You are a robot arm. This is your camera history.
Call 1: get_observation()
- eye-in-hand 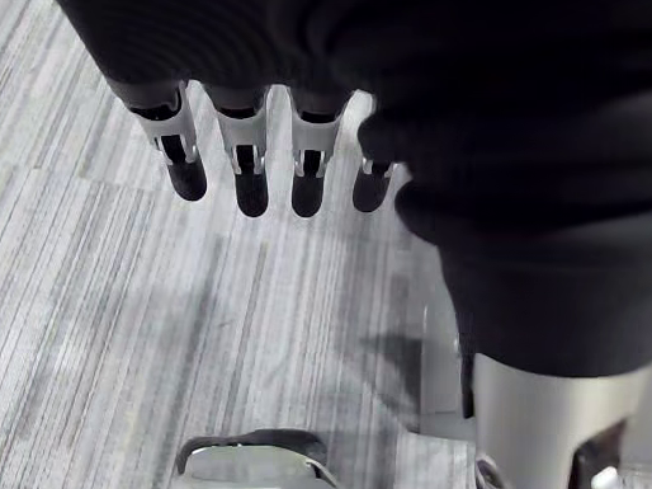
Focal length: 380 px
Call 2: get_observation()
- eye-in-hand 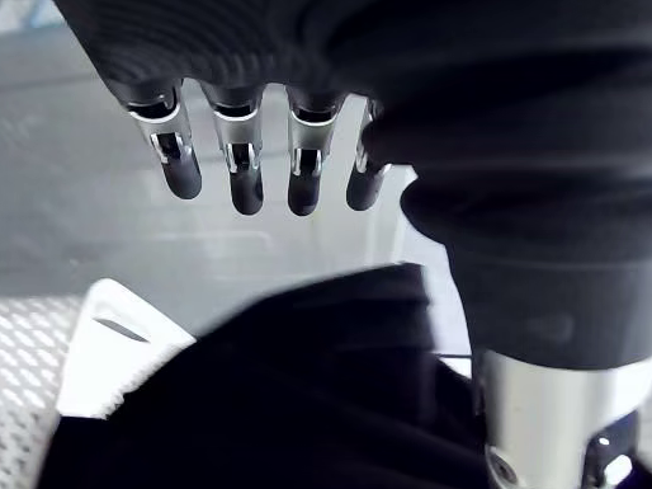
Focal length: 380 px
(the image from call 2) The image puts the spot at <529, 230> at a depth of 5.5cm.
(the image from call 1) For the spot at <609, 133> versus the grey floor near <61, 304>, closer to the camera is the spot at <609, 133>.
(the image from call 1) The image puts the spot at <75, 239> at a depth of 58.1cm.
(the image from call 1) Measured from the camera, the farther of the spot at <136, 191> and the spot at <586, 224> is the spot at <136, 191>.
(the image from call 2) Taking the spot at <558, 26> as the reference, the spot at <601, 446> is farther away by 2.6cm.
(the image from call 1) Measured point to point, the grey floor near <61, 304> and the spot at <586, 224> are 65.3cm apart.
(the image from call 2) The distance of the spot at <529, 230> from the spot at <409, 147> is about 2.1cm.
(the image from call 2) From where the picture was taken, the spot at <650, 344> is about 5.8cm away.
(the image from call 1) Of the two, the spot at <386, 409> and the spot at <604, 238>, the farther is the spot at <386, 409>.
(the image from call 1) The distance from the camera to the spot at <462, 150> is 5.5cm.
